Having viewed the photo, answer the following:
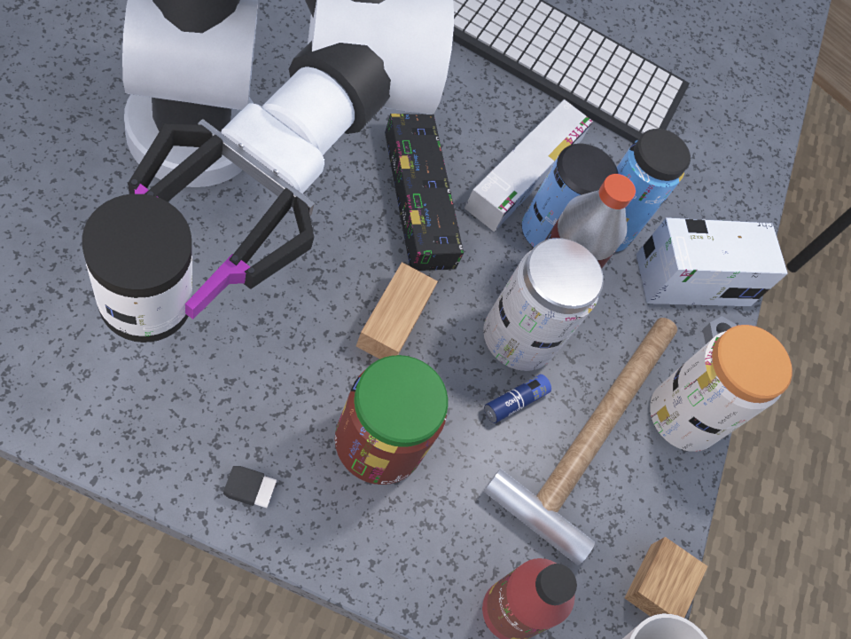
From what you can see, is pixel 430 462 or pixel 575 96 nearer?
pixel 430 462

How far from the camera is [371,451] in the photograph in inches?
30.87

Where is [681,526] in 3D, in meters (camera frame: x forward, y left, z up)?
(0.906, -0.251, -0.203)

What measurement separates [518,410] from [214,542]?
31.4 cm

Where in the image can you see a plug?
[249, 486]

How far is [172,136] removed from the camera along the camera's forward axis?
0.71m

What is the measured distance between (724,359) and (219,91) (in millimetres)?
521

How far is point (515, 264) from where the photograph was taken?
1.00 metres

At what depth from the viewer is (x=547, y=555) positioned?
86.2cm

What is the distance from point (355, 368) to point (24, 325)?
0.31 meters

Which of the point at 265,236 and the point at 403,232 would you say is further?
the point at 403,232

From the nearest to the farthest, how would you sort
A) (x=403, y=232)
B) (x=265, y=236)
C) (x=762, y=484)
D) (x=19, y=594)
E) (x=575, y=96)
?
(x=265, y=236) → (x=403, y=232) → (x=575, y=96) → (x=19, y=594) → (x=762, y=484)

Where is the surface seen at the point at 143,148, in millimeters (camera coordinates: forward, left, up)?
(925, 283, 171)

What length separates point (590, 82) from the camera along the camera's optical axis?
1131 mm

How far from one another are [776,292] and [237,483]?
168.7 centimetres

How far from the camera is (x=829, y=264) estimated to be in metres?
2.24

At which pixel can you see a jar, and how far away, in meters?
[721,388], 0.838 meters

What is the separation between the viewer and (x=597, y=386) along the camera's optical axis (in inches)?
37.68

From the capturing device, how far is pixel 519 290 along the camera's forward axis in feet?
2.78
